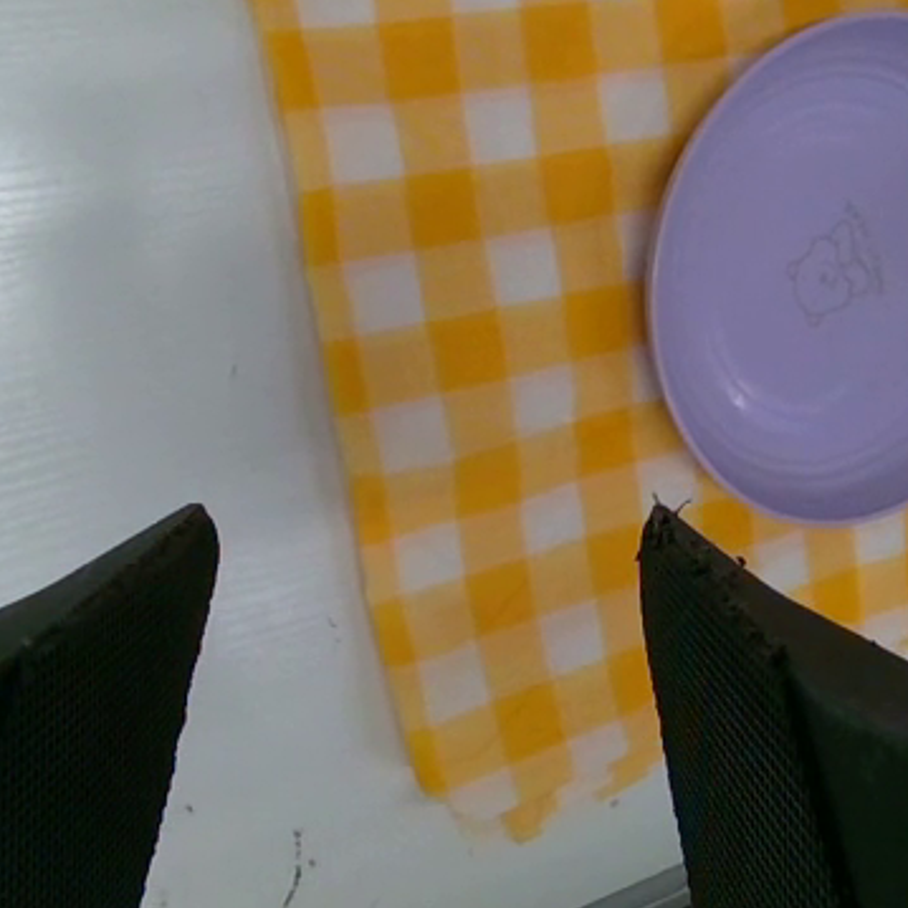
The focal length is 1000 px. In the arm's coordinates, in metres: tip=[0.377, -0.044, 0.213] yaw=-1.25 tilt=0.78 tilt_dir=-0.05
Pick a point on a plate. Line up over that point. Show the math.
Plate: pixel (853, 261)
Going straight down, the gripper lands at: (241, 366)
Error right in the picture ≈ 0.247 m
Error up in the picture ≈ 0.036 m
Picture right, in the arm's axes = (cos(yaw), sin(yaw)) = (cos(-1.25), sin(-1.25)) = (0.315, -0.949)
Picture up, in the arm's axes = (-sin(yaw), cos(yaw)) = (0.949, 0.315)
Move = error right × picture right + error up × picture up = 0.247 × (0.315, -0.949) + 0.036 × (0.949, 0.315) = (0.112, -0.223) m
Goal = tip + move = (0.377, -0.044) + (0.112, -0.223) = (0.489, -0.267) m
Length of the move = √(0.112² + (-0.223)²) = 0.250 m
Already lined up (within 0.02 m)? 0.250 ≥ 0.02, so no
